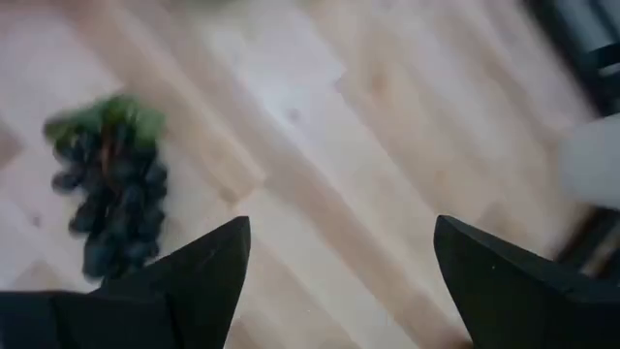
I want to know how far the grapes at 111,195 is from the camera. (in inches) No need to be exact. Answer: Roughly 9 inches.
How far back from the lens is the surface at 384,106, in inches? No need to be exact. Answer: Roughly 13 inches.
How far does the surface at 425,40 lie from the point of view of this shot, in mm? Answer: Roughly 341 millimeters.
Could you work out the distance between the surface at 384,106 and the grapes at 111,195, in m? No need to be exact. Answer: Roughly 0.26 meters.
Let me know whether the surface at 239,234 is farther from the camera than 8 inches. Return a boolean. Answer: False
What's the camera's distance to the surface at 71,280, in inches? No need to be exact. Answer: Roughly 10 inches.
